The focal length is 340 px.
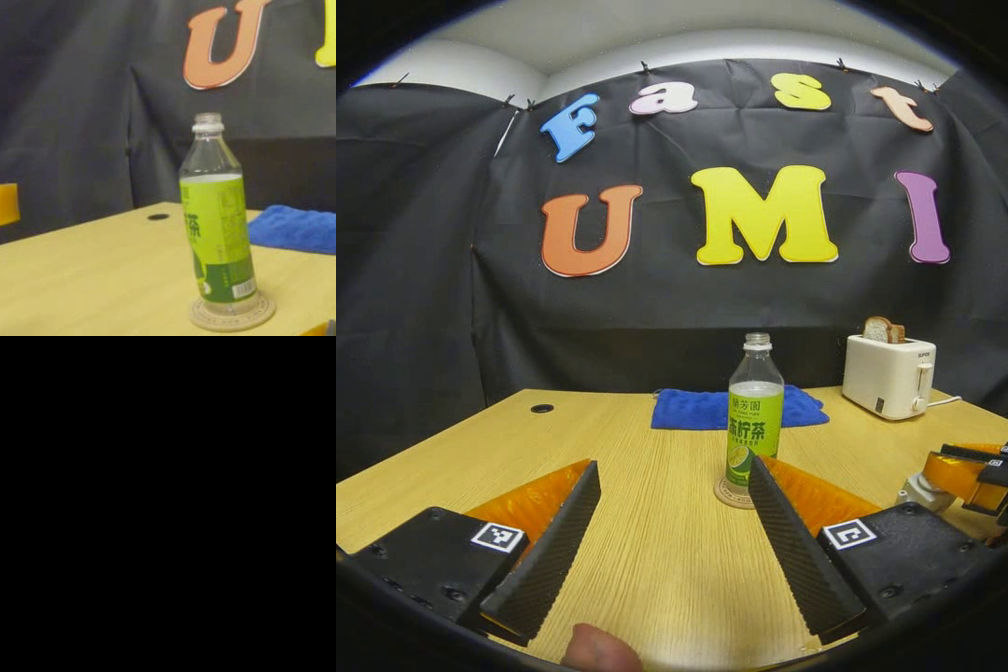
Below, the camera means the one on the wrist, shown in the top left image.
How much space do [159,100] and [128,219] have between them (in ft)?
1.746

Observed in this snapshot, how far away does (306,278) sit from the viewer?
363 millimetres

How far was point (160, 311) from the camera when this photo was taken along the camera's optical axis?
0.347 m

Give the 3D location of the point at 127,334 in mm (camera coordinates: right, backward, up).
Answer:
(-60, -305, -174)

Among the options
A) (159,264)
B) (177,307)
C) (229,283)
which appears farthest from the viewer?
(159,264)

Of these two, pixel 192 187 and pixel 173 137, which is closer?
pixel 192 187

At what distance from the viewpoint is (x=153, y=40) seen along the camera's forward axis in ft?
4.375

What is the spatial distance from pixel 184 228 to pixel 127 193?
613 mm

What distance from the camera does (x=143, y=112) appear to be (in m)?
1.342

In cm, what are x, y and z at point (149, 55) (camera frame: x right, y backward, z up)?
(-11.9, -133.7, 49.6)

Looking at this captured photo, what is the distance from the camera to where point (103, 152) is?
1290 mm

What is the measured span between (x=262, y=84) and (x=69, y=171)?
0.729m

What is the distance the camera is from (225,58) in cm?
98.9

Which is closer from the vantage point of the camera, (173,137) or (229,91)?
(229,91)

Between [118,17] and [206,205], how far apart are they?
4.249 ft

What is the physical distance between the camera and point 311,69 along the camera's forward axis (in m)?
0.738

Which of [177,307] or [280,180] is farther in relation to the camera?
[280,180]

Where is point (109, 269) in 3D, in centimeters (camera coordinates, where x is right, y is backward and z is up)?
(-10.7, -52.5, -17.0)

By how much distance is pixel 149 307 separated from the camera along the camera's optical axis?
365 mm

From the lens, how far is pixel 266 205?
0.886m

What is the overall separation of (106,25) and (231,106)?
2.438 feet

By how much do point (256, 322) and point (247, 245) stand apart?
0.274ft

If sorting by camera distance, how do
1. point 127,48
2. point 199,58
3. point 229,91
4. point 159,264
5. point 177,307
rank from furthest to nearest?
point 127,48 → point 199,58 → point 229,91 → point 159,264 → point 177,307
